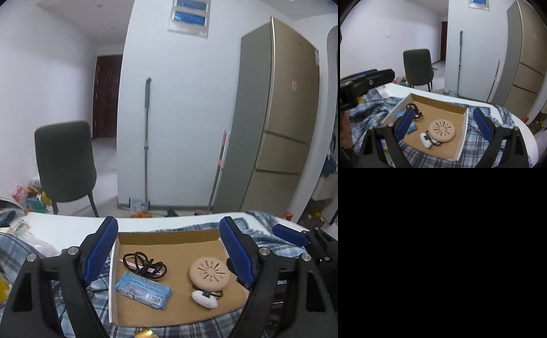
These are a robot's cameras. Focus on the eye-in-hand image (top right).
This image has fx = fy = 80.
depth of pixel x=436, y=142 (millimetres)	180
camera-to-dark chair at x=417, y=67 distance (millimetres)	974
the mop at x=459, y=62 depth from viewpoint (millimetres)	1193
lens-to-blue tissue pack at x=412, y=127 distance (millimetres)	204
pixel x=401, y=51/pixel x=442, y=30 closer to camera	pixel x=401, y=51
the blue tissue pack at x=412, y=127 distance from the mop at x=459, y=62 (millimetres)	1165
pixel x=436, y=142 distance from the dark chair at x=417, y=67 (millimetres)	942
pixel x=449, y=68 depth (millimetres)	1332
